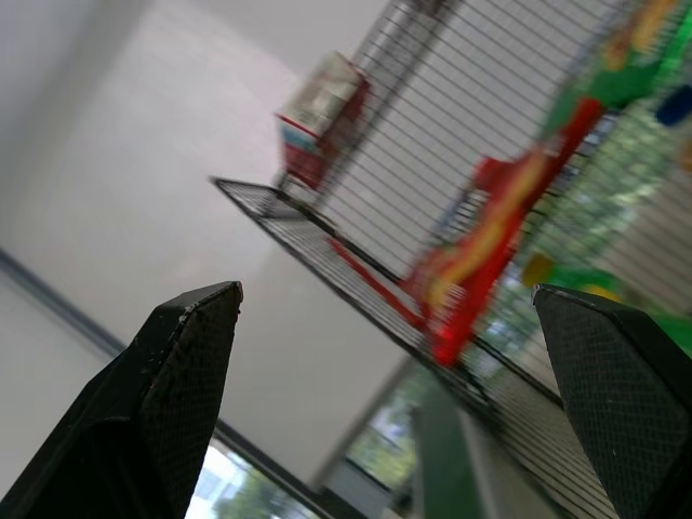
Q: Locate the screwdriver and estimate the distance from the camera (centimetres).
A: no screwdriver visible
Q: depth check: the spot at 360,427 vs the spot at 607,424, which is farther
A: spot at 360,427
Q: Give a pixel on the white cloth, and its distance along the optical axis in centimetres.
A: not visible
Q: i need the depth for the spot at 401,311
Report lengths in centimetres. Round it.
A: 29
